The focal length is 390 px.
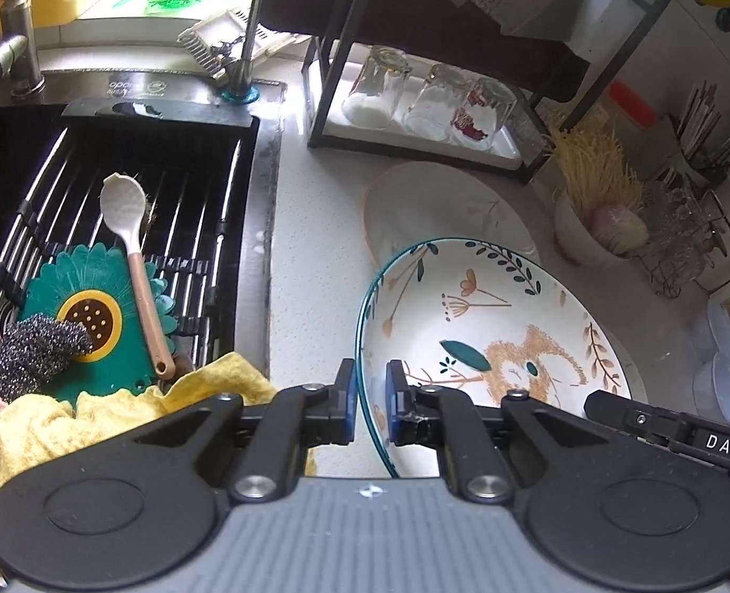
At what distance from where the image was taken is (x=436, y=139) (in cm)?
43.8

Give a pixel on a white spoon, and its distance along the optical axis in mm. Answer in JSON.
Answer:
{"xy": [128, 242], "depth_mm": 334}

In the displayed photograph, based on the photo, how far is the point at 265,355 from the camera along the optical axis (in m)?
0.27

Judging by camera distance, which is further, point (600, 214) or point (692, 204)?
point (692, 204)

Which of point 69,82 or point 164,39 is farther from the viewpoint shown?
point 164,39

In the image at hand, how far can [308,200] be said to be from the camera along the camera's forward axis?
35.3 cm

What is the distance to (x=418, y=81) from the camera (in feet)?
1.36

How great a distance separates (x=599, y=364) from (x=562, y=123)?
12.84 inches

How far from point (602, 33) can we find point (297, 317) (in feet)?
1.35

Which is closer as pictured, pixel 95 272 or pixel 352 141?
pixel 95 272

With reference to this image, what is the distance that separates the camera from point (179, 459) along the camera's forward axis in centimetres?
6.5

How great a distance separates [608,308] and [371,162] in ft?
1.11

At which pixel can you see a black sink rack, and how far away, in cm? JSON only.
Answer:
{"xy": [162, 199], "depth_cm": 39.2}

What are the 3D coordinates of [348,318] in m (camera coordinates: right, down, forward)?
(-0.013, 0.017, 0.309)

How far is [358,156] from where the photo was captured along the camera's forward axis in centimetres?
40.2

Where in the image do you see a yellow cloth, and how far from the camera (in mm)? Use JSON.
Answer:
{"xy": [110, 411], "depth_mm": 227}

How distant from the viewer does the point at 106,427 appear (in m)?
0.20

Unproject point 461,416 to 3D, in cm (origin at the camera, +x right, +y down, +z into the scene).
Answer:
(2.3, 2.9, 8.9)

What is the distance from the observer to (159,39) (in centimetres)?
38.9

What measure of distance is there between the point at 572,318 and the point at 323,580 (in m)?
0.24
